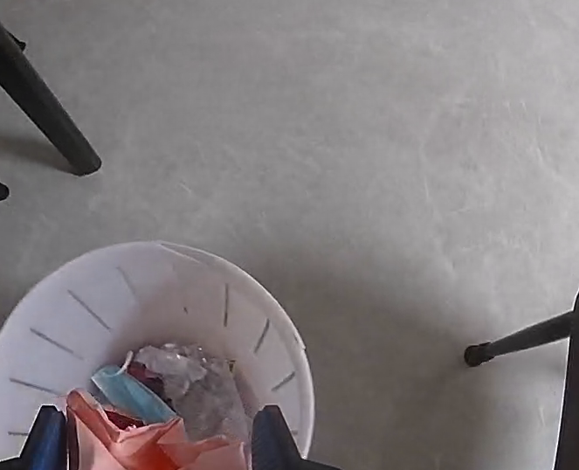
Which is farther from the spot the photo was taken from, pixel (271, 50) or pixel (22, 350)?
pixel (271, 50)
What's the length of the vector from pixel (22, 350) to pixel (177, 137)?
about 71.2 centimeters
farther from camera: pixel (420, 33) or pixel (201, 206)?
pixel (420, 33)
